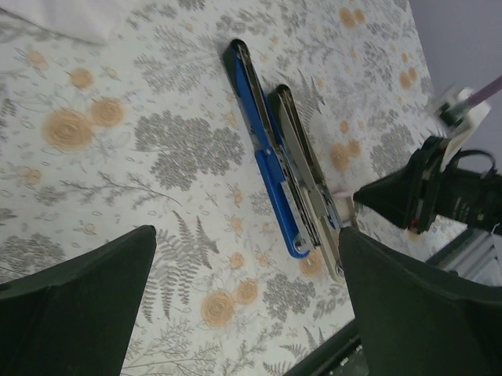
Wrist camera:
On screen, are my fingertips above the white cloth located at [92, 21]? no
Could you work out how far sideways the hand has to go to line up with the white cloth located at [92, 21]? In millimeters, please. left 145
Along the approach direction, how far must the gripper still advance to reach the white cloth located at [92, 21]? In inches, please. 8.7
